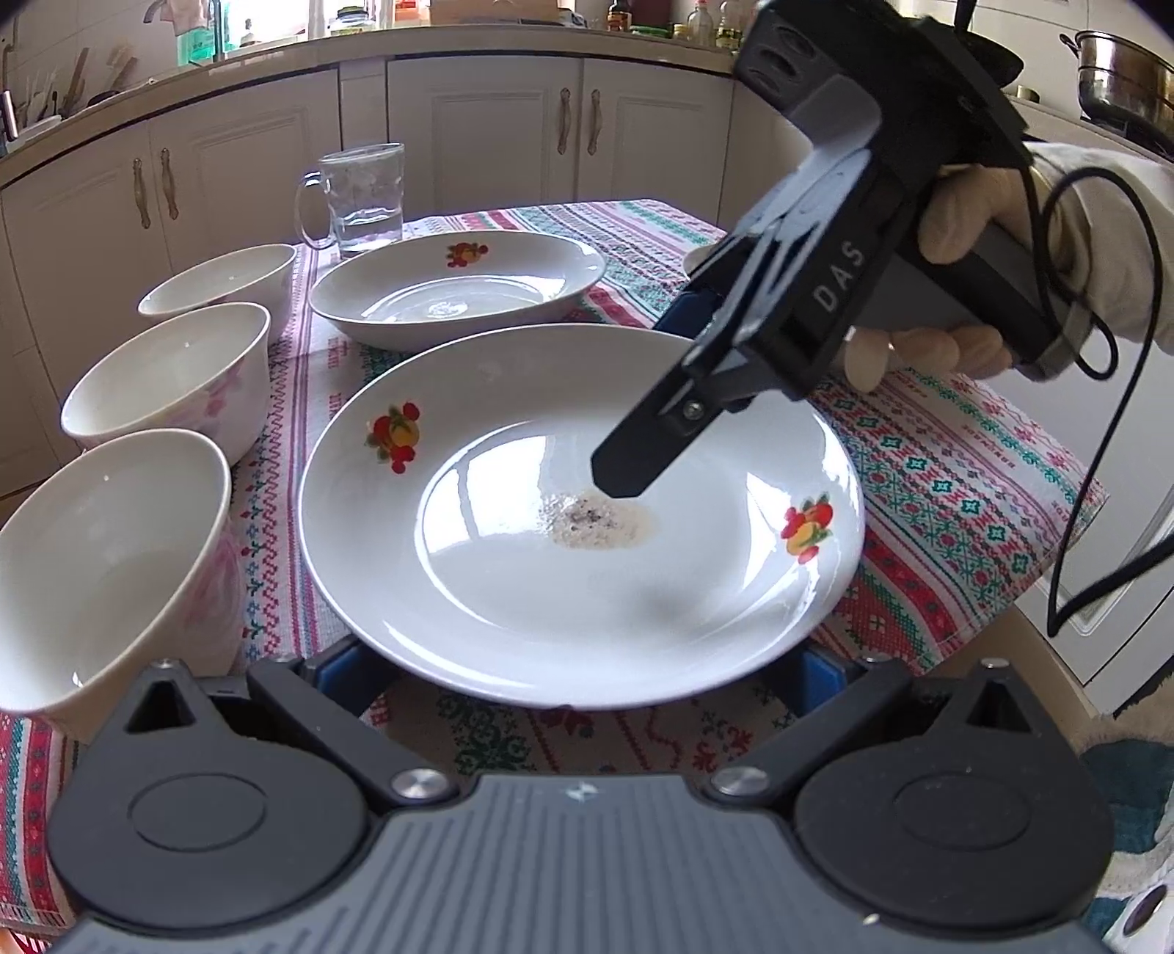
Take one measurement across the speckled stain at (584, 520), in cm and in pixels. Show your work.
Real span ≈ 3.6 cm
Edge pixels: (543, 520), (654, 520)
Span in pixels = 654 - 543 = 111 px
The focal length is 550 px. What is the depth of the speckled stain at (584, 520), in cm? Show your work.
Distance = focal length · real span / span in pixels = 550 · 3.6 / 111 = 17.8 cm
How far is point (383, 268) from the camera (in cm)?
34.1
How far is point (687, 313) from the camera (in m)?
0.231
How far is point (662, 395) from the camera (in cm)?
14.4
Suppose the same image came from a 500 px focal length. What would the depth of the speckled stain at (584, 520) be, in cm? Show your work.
Distance = focal length · real span / span in pixels = 500 · 3.6 / 111 = 16.2 cm
